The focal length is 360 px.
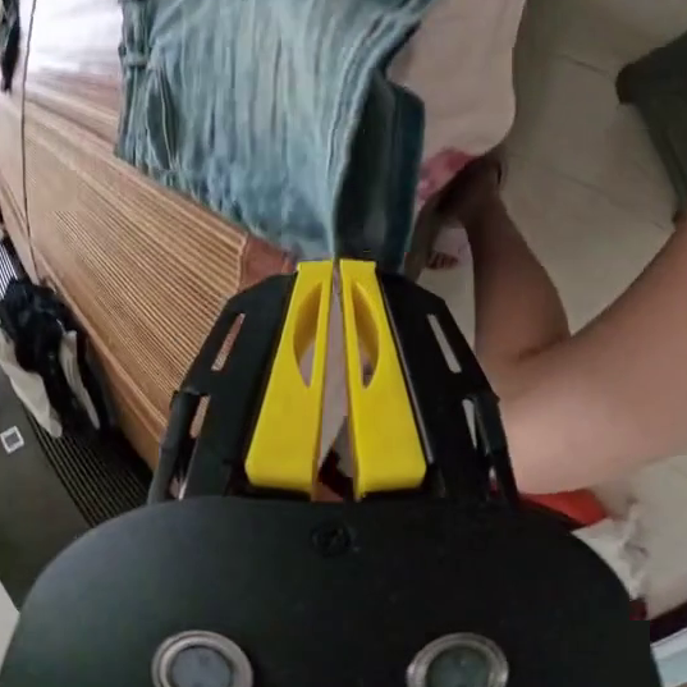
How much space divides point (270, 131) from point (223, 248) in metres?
0.225

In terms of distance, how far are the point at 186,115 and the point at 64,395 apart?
1.279 meters

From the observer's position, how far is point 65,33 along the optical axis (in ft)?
2.024

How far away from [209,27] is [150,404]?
3.266ft

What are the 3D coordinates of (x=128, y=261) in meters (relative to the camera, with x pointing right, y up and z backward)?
(-0.525, 0.180, -0.770)

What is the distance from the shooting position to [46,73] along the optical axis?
0.758 m

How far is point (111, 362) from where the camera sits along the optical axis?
1.099m

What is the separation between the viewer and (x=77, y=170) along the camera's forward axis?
31.38 inches

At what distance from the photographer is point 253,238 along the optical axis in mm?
499

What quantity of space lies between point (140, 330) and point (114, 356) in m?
0.313

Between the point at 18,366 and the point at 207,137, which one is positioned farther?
the point at 18,366

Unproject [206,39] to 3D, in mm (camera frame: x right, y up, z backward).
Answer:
(-201, 431, -374)

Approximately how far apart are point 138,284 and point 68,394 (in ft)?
2.742

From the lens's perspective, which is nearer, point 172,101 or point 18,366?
point 172,101

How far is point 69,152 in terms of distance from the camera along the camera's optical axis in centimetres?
79.5

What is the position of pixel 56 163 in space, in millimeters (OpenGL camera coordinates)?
(-979, 558, -878)

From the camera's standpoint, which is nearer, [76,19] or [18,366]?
[76,19]

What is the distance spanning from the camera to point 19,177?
49.05 inches

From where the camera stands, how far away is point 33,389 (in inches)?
43.39

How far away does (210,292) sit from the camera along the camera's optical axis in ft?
2.037

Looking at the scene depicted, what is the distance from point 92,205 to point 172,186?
46.3 centimetres
